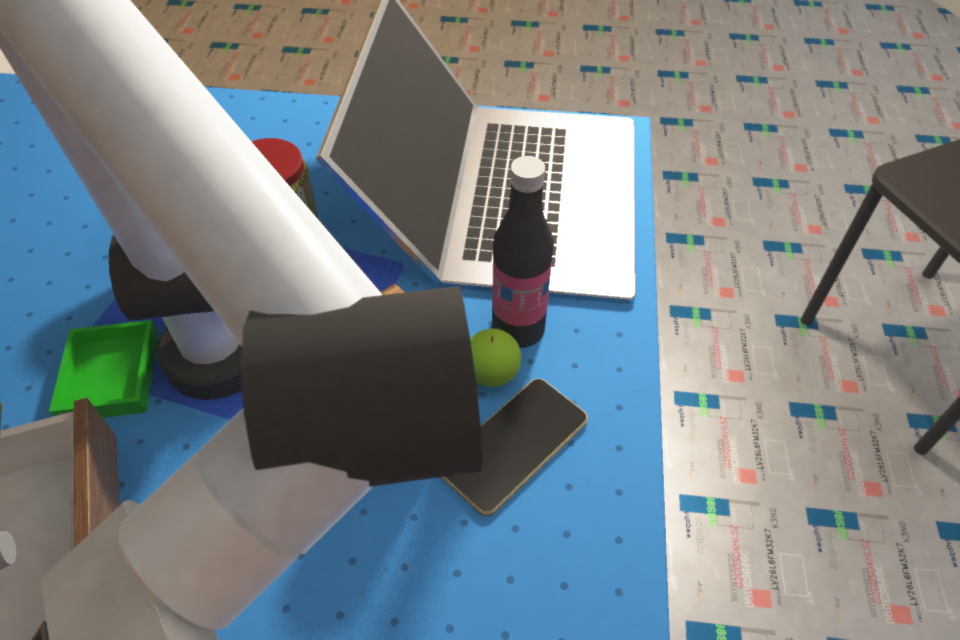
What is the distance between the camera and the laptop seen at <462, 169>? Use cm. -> about 99.3 cm
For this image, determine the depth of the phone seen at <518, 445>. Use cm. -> about 74.5 cm
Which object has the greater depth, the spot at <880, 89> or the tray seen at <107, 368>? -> the spot at <880, 89>
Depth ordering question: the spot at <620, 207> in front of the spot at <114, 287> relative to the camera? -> nope
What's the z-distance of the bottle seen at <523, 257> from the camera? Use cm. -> about 71.9 cm
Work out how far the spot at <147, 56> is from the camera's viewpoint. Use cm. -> about 37.8 cm
